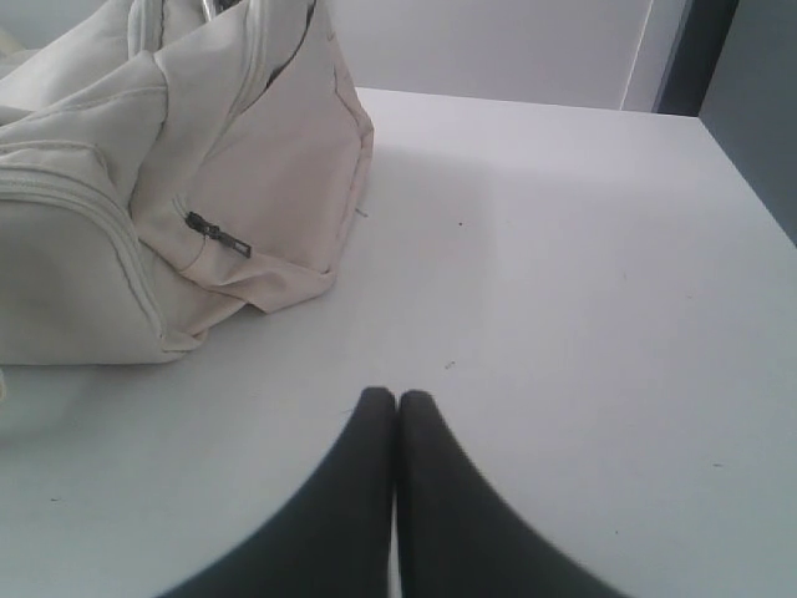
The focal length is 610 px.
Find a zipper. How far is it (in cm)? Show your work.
Location: (194, 221)
Edge pixels: (187, 217), (250, 255)
Apparent size = sqrt((250 - 187)**2 + (255 - 217)**2) = 74 px
True size ~ 4.2 cm
Depth = focal length * true size / apparent size = 610 * 4.2 / 74 = 34.6 cm
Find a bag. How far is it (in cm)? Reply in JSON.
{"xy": [187, 155], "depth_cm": 27.7}
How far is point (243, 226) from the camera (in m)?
0.371
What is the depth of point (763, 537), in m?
0.277
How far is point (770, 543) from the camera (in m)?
0.274
